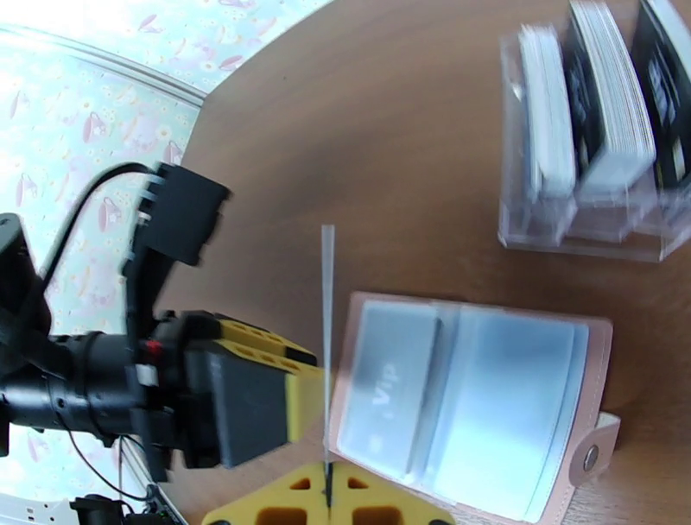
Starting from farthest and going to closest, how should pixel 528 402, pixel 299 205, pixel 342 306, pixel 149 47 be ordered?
pixel 149 47, pixel 299 205, pixel 342 306, pixel 528 402

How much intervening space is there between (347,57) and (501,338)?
1.013 ft

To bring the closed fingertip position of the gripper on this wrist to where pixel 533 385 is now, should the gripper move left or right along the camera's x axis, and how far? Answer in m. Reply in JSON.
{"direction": "right", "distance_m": 0.089}

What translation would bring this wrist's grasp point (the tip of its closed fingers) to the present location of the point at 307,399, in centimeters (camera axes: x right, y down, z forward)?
(-1.8, 0.5, 7.9)

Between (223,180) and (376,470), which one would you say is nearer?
(376,470)

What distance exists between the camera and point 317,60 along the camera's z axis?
357 millimetres

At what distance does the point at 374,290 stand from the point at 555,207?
13.1 cm

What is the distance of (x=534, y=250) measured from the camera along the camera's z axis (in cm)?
16.5

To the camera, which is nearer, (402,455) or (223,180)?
(402,455)

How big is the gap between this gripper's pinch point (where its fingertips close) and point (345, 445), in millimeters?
136

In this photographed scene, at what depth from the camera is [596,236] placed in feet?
0.461

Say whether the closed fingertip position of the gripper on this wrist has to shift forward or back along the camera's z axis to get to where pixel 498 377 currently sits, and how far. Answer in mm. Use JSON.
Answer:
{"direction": "forward", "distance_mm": 72}

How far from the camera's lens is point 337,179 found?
283mm

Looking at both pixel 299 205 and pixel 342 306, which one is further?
pixel 299 205

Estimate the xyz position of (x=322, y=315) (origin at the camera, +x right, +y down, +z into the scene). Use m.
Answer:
(-0.012, 0.021, 0.261)

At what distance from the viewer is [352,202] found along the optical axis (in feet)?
0.871

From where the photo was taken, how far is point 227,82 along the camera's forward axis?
0.567 metres

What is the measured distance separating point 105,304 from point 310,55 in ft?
1.859

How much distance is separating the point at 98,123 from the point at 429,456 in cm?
77.0

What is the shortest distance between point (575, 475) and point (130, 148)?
798mm

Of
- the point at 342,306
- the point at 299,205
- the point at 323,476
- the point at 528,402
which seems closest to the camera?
the point at 323,476

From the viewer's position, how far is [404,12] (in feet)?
0.897

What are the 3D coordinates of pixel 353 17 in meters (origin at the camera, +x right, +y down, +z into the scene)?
(0.017, -0.311, 0.331)

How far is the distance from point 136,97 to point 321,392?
74.0 cm

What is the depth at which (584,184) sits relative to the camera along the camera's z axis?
112 millimetres

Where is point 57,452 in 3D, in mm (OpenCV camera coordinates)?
(-568, 335, 489)

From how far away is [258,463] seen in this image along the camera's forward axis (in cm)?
27.7
